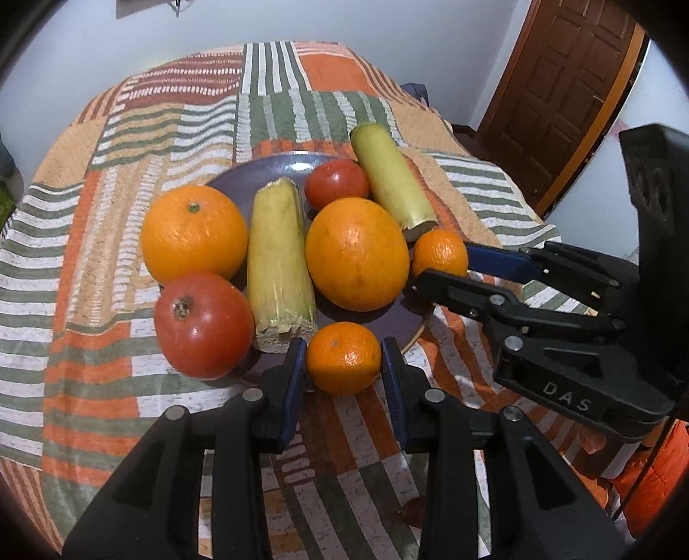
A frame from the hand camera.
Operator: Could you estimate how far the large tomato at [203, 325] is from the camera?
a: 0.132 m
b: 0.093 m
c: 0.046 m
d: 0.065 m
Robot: b
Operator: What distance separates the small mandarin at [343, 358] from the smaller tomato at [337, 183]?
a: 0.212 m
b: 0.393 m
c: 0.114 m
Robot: c
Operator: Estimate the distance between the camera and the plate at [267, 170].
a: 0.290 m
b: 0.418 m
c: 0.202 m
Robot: c
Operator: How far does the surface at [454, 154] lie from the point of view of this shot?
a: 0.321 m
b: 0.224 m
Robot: a
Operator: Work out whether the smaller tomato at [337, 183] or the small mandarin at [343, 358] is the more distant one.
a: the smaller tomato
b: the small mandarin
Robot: a
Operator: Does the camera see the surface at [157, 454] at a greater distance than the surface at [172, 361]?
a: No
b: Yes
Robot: a
